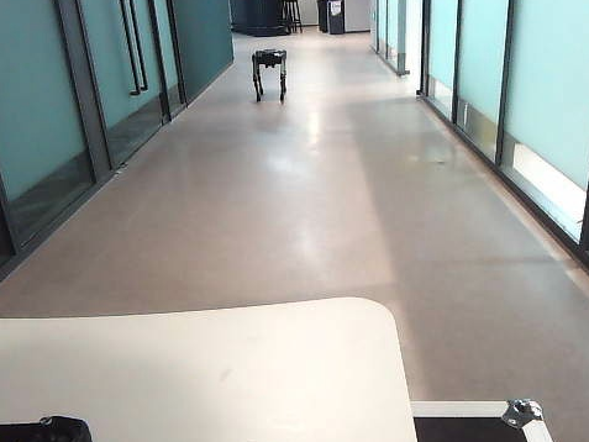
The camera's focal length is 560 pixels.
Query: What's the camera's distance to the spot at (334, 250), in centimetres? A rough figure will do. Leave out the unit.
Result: 242
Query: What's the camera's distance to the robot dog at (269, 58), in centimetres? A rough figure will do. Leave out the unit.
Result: 590
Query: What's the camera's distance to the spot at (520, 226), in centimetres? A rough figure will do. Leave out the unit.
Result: 252
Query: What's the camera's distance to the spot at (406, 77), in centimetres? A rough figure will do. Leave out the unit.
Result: 600
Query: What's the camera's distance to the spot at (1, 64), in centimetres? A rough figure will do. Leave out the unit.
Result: 246
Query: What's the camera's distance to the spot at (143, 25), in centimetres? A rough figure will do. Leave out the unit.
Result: 437
